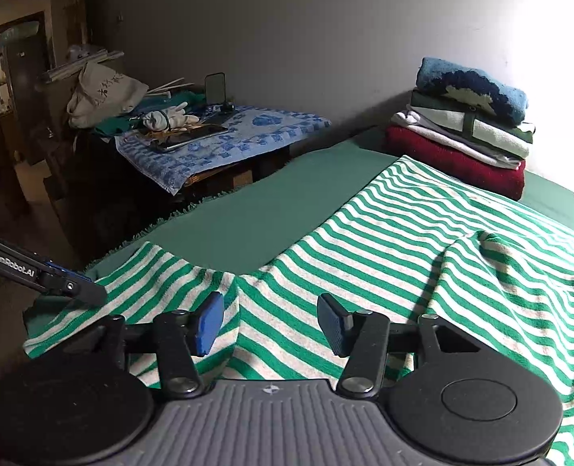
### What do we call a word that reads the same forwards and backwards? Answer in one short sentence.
It is called a palindrome.

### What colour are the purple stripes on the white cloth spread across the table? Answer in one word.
Green

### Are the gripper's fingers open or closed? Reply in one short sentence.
The gripper is open, with a gap between its fingers.

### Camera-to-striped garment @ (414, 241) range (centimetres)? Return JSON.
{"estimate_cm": 29.8}

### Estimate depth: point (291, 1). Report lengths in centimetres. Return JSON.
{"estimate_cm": 64.6}

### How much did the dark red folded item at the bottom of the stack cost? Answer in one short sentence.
I can't tell what it cost from the photo.

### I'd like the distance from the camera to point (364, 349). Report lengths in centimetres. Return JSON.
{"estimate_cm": 7.2}

